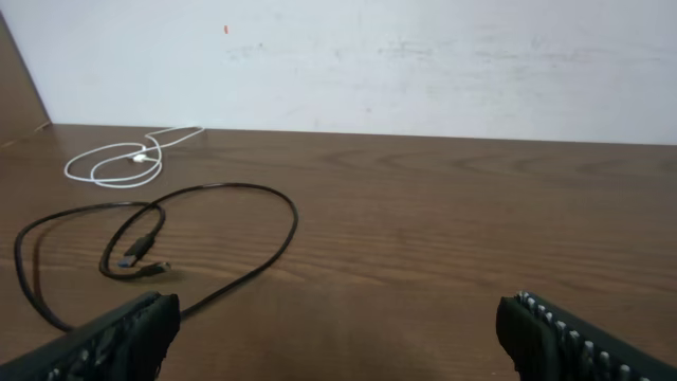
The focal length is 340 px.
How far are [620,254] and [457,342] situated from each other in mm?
230

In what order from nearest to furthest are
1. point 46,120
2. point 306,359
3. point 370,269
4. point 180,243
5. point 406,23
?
point 306,359 < point 370,269 < point 180,243 < point 406,23 < point 46,120

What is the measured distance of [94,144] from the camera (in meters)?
0.560

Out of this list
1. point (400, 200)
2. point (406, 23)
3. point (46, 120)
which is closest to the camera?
point (400, 200)

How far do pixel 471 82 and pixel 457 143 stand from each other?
10.2cm

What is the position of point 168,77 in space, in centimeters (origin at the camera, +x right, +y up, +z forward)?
(-29.4, 19.3, 58.1)

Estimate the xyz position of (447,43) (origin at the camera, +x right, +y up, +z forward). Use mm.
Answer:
(167, 230, 535)

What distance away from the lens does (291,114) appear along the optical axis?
1.988 feet

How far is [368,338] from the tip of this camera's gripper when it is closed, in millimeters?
194

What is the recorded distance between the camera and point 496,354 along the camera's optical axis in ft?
0.853

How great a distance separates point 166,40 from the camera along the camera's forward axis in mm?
550

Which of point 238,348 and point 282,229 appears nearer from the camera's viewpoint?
point 238,348

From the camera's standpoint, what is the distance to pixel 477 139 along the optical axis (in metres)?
0.609

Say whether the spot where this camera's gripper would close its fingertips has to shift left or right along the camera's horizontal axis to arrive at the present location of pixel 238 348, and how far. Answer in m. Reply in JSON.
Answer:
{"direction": "left", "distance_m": 0.077}

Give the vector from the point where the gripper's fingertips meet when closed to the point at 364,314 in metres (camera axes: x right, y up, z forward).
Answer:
(0.020, -0.070, 0.193)

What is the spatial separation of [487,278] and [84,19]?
0.686 m

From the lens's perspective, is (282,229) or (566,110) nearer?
(282,229)

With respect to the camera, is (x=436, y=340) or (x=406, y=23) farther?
(x=406, y=23)

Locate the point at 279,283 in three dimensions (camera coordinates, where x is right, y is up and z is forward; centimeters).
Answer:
(-5.6, -8.4, 31.5)

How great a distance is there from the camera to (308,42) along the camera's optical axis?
1.781 feet

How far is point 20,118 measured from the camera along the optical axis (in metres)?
0.575

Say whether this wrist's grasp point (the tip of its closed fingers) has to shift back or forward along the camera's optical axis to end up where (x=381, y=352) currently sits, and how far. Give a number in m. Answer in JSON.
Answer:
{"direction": "forward", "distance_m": 0.164}

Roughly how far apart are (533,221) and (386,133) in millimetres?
292

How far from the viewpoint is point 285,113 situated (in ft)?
1.986

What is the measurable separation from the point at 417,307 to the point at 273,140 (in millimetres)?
390

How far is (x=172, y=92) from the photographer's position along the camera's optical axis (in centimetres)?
59.4

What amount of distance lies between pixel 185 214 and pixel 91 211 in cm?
11.4
